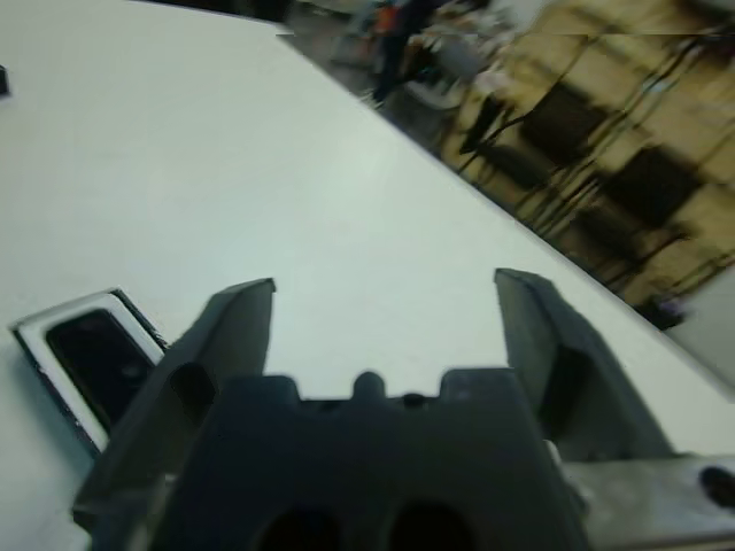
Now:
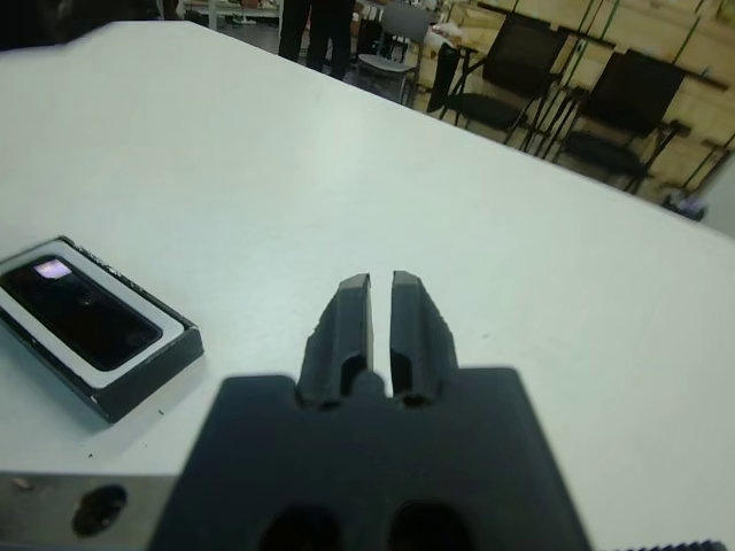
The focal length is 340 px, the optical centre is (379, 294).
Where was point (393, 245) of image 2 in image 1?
[421, 337]
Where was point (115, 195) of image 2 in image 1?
[166, 229]
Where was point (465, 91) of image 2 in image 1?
[500, 142]
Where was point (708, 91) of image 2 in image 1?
[725, 201]
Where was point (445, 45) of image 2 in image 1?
[490, 94]
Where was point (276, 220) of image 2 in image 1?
[316, 288]
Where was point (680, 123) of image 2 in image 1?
[690, 225]
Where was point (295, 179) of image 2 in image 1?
[340, 241]
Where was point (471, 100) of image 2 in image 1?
[502, 153]
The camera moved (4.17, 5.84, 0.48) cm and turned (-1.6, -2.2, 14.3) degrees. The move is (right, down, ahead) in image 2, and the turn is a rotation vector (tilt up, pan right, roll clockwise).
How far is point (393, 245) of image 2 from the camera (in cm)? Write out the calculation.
Same point in image 1: (421, 337)
Lens distortion: small
With the camera's turn undone = (421, 337) rotated by (1.6, 2.2, -14.3) degrees = (442, 314)
Disparity in y = 314 - 245 = 69 px
Pixels from centre = 314 - 294 = 20 px
Depth = (focal length * move down - pixels from centre * move ahead) / disparity = (340 * 5.84 - 20 * 0.48) / 69 = (1985.6 - 9.6) / 69 = 1976 / 69 = 28.6 cm
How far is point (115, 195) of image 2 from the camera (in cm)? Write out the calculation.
Same point in image 1: (166, 229)
Lens distortion: small
With the camera's turn undone = (166, 229) rotated by (1.6, 2.2, -14.3) degrees = (173, 273)
Disparity in y = 273 - 195 = 78 px
Pixels from centre = 273 - 294 = -21 px
Depth = (focal length * move down - pixels from centre * move ahead) / disparity = (340 * 5.84 - (-21) * 0.48) / 78 = (1985.6 - (-10.08)) / 78 = 1995.68 / 78 = 25.6 cm
